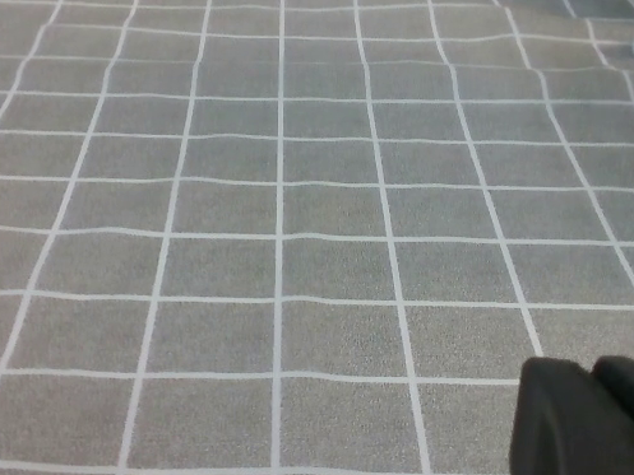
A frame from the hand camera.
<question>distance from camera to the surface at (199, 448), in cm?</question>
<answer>Around 24.8 cm.</answer>
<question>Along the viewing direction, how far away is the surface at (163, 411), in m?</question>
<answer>Around 0.259 m.</answer>
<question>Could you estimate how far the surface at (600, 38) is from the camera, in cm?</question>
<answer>Around 45.9 cm.</answer>
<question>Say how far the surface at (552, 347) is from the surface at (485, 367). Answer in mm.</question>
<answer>Around 26 mm.</answer>
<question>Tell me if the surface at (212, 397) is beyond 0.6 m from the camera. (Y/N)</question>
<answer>N.</answer>
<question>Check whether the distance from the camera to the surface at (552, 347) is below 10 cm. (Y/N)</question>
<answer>N.</answer>
